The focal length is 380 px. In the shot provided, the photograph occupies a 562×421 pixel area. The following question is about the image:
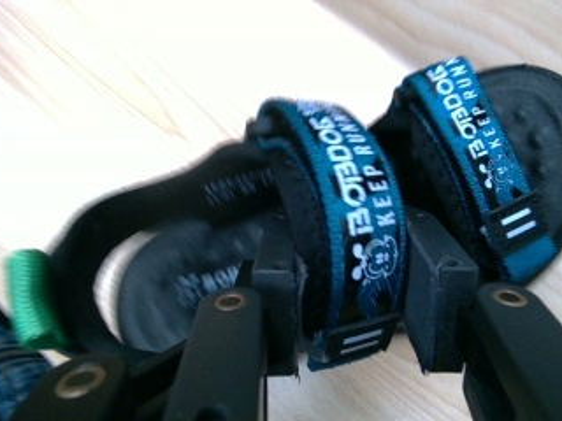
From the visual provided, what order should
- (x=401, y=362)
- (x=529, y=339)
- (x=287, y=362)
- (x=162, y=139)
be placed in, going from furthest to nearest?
1. (x=162, y=139)
2. (x=401, y=362)
3. (x=287, y=362)
4. (x=529, y=339)

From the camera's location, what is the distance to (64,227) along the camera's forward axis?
199 mm

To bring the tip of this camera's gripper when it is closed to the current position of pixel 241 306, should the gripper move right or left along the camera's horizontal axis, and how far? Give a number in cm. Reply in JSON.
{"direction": "left", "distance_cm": 2.6}

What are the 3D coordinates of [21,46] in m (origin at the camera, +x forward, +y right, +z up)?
(0.219, -0.139, 0.089)

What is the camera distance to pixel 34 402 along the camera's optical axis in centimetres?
5.1

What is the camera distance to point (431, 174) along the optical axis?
0.278 feet

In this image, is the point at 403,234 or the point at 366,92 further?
the point at 366,92

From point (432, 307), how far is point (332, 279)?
20 mm

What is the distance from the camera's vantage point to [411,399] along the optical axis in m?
0.15

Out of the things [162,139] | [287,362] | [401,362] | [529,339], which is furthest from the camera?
[162,139]

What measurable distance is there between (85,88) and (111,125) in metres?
0.03

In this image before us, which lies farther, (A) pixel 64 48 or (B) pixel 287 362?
(A) pixel 64 48

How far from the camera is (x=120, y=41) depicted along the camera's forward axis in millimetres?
206

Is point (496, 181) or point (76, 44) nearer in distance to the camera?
point (496, 181)

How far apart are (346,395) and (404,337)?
0.04 m

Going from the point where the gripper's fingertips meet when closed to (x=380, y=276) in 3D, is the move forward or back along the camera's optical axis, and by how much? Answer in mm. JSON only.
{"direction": "back", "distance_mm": 31}

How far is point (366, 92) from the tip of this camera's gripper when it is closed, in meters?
0.09

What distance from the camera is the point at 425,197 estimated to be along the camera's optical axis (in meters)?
0.09

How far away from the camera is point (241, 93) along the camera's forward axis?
0.616 ft

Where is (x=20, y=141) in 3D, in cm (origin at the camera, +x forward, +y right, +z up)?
(21.1, -13.5, 3.6)

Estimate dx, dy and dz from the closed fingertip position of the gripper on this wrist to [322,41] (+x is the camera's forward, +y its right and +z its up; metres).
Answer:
(0.071, 0.000, 0.088)

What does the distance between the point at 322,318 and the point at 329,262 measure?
0.044 feet

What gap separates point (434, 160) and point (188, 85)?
0.483ft

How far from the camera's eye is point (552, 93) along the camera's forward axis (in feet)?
0.29

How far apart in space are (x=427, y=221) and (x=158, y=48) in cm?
17.3

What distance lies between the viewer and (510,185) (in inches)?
3.55

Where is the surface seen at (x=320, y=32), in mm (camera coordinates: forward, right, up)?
(183, 19, 86)
